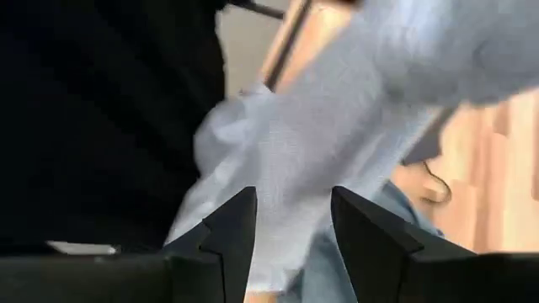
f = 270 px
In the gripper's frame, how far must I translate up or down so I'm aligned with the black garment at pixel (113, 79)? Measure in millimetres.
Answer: Move the gripper 33 mm up.
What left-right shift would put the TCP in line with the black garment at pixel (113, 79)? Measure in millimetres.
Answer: 171 mm left, approximately.
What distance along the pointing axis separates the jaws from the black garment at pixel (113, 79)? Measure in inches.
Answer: 7.3 in ahead.
